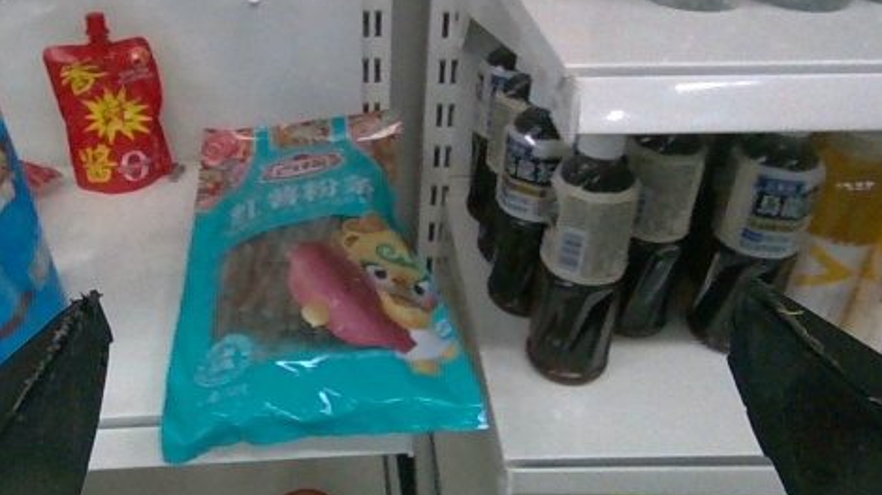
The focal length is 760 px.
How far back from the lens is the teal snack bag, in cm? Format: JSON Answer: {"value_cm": 53.4}
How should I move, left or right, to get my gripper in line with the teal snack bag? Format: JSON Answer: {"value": "left"}
